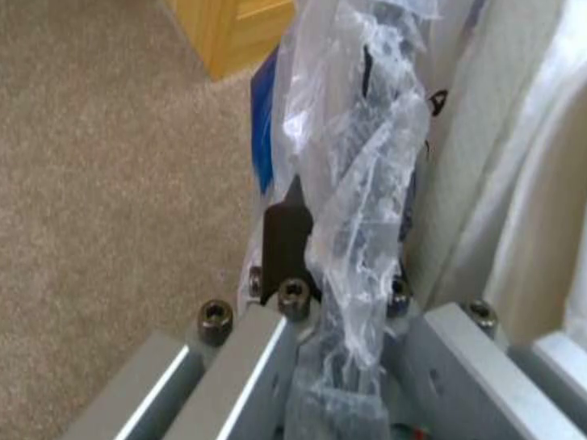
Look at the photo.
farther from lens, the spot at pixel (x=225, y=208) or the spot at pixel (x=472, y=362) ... spot at pixel (x=225, y=208)
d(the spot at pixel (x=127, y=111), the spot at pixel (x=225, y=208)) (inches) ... 6.7
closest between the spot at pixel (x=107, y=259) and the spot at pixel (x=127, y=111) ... spot at pixel (x=107, y=259)
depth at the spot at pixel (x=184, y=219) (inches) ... 20.1
